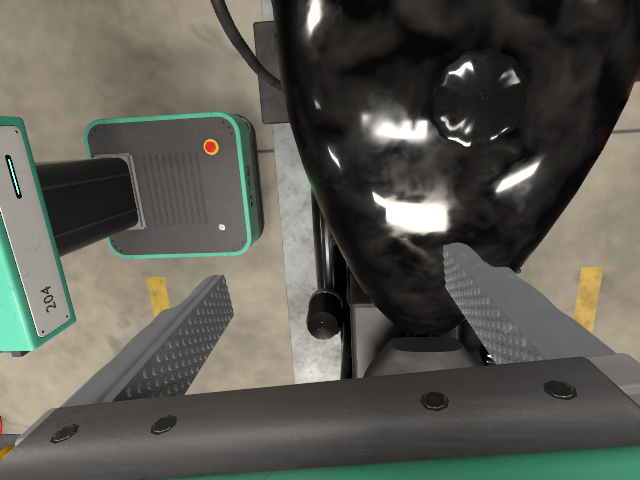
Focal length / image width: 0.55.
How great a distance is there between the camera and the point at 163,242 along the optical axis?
1229 millimetres

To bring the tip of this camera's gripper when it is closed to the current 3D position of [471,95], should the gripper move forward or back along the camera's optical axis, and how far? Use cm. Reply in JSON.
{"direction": "forward", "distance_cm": 9.0}

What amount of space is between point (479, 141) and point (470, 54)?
64 mm

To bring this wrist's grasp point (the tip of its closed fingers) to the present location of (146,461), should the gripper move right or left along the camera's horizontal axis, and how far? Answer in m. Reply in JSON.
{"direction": "left", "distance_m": 0.036}

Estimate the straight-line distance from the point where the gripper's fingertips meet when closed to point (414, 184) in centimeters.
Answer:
19.2

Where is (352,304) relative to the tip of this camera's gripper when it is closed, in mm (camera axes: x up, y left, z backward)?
(-87, -48, -423)

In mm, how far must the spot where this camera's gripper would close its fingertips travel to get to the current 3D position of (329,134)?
197

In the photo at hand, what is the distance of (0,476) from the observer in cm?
6.3

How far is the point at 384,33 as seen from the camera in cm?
29.2

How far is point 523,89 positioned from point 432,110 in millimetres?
67

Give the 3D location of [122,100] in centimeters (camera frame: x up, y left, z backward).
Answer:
(52.6, 74.5, -135.7)

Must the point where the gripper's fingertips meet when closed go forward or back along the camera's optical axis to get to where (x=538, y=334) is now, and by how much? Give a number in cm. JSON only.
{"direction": "back", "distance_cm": 9.0}

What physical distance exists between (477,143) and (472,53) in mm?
66

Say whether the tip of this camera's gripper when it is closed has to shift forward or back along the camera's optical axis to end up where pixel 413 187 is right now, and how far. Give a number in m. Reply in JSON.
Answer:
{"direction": "forward", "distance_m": 0.159}

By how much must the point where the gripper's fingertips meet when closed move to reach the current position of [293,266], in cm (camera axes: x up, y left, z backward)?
(-7.3, 10.1, -109.9)

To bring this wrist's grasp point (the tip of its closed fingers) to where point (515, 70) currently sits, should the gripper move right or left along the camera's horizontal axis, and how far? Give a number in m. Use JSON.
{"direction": "right", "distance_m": 0.139}

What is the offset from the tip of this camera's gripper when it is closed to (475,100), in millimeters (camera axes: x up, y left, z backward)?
(128, -112, -90)

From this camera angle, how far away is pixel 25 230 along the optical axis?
0.454m

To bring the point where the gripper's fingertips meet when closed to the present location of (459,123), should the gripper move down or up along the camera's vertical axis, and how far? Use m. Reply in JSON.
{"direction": "up", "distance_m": 0.112}

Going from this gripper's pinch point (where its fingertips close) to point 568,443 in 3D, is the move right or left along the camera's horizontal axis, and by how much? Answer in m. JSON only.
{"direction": "right", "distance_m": 0.028}
